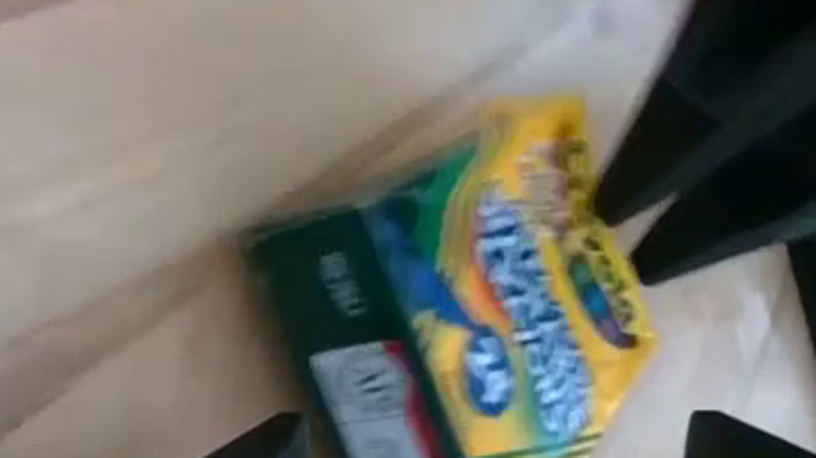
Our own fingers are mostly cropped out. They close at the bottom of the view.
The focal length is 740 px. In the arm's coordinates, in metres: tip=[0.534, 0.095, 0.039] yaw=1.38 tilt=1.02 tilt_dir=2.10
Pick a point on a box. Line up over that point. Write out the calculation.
Box: pixel (450, 285)
Spot straight below the gripper: (340, 447)
Error right in the image ≈ 0.011 m
Error up in the image ≈ 0.029 m
Image right, in the arm's axes = (cos(yaw), sin(yaw)) = (cos(1.38), sin(1.38)) = (0.190, 0.982)
Image up, in the arm's axes = (-sin(yaw), cos(yaw)) = (-0.982, 0.190)
Move = error right × image right + error up × image up = 0.011 × (0.190, 0.982) + 0.029 × (-0.982, 0.190) = (-0.026, 0.016) m
New position = tip + move = (0.534, 0.095) + (-0.026, 0.016) = (0.508, 0.111) m
Length of the move = √((-0.026)² + 0.016²) = 0.031 m
Lined up already (within 0.02 m)? 0.031 ≥ 0.02, so no
